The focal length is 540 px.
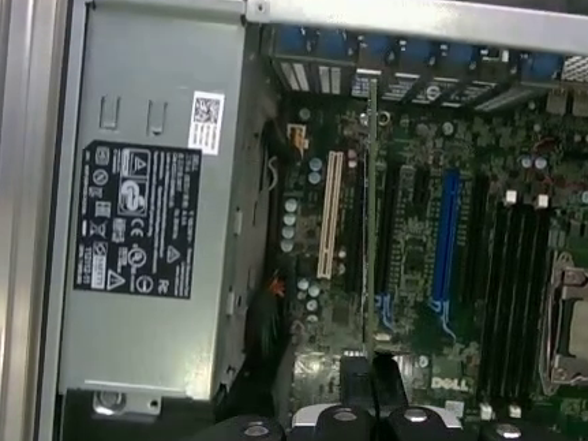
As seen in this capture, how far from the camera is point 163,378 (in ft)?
0.79

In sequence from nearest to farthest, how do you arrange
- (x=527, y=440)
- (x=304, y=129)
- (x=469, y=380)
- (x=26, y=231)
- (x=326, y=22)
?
(x=527, y=440) < (x=326, y=22) < (x=304, y=129) < (x=469, y=380) < (x=26, y=231)

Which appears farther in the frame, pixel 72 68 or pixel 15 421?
pixel 15 421

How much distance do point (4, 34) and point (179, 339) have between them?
295 mm

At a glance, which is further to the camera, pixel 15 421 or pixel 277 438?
pixel 15 421

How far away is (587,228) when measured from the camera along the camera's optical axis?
35.8cm

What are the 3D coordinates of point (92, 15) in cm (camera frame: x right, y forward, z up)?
(-8.4, 22.9, 8.6)

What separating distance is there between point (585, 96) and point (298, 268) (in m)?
0.23

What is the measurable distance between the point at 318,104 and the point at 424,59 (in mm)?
122

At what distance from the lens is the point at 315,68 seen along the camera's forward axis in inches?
11.19

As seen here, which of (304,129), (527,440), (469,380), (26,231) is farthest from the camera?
(26,231)

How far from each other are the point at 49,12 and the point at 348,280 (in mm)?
288

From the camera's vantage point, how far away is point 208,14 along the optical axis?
0.738ft

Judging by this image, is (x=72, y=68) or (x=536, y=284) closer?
(x=72, y=68)

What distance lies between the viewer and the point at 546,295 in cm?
36.5

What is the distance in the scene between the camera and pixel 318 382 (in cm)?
38.3

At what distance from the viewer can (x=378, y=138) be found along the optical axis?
14.52 inches

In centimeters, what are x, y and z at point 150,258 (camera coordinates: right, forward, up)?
(-6.0, 23.5, -1.6)

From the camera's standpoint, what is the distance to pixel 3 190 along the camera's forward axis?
1.350ft

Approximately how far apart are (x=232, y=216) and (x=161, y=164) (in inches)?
1.48

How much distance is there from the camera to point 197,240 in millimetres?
234

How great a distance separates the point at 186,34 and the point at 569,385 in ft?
1.12

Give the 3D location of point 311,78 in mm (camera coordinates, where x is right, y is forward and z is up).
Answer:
(11, 312, 83)
